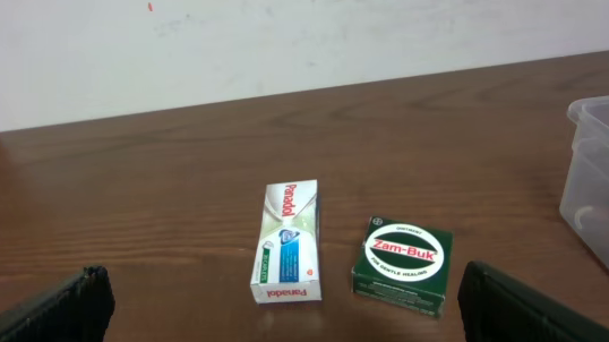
Is the white rectangular carton at pixel (285, 275) less broad than 0.1 m? (yes/no) -> yes
Compared with the white rectangular carton at pixel (285, 275), is the dark green square box at pixel (401, 270) further right or left in the photo? -> right
In terms of width, is the dark green square box at pixel (401, 270) larger than 0.04 m? (yes/no) -> yes
